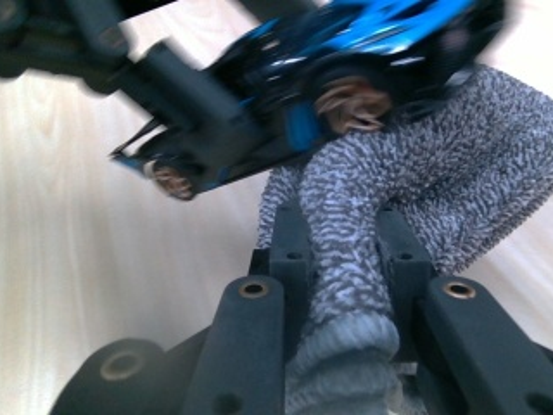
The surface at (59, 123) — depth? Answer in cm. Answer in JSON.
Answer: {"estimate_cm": 34.1}
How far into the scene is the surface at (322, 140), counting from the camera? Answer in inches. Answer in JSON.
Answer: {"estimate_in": 3.8}
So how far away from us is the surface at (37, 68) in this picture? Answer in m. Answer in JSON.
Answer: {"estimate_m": 0.096}
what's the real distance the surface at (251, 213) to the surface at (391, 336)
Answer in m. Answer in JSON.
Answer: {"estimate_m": 0.170}
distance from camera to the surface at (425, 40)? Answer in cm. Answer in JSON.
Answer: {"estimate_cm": 7.9}
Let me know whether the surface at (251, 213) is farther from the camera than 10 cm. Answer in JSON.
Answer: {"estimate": true}
